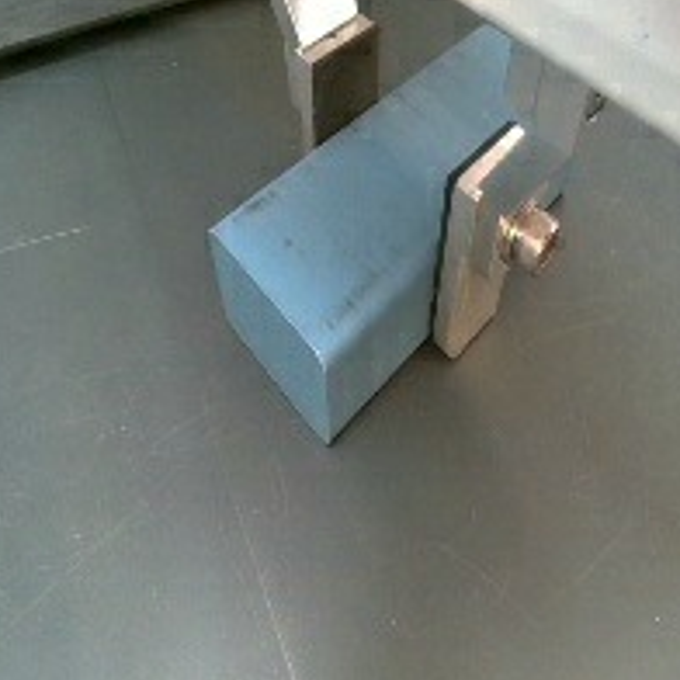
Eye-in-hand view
<question>How far is the point at (164, 12) from me, looking through this camera? I need it in cm.</question>
<answer>approximately 21.8 cm</answer>
<question>What is the distance between the camera and the point at (556, 1)? I need it in cm.</question>
<answer>approximately 6.6 cm</answer>
<question>How far is the point at (227, 643) from me, looking through this camera? I need it in cm.</question>
<answer>approximately 10.7 cm</answer>
<question>Depth-wise, which is further back, the point at (341, 1) or the point at (282, 161)?</question>
<answer>the point at (282, 161)</answer>
<question>how far is it the point at (150, 137) to the point at (282, 161)
I need it in cm.</question>
<answer>approximately 4.5 cm</answer>
<question>Find the distance between the point at (390, 438) and the camera. I need it in cm.</question>
<answer>approximately 12.8 cm</answer>
<question>I'd like the distance from the camera to the point at (150, 137). I need it in cm.</question>
<answer>approximately 18.2 cm</answer>
